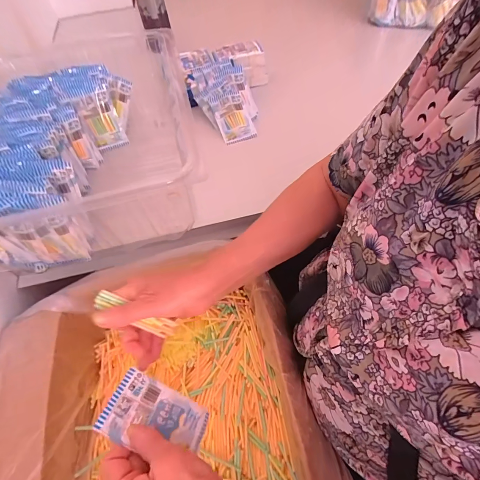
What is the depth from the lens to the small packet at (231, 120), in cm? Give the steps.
Edge pixels: (228, 90), (248, 139)
True size parallel to the image plane: about 10.8 cm
Size in the image = sqrt((248 - 228)^2 + (139 - 90)^2) = 53 px
Focal length: about 290 px
Distance = focal length * true size / size in the image = 290 * 10.8 / 53 = 59.1 cm
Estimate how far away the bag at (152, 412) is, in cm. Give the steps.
Edge pixels: (110, 397), (199, 447)
True size parallel to the image plane: about 10.3 cm
Size in the image = sqrt((199 - 110)^2 + (447 - 397)^2) = 102 px
Distance = focal length * true size / size in the image = 290 * 10.3 / 102 = 29.3 cm
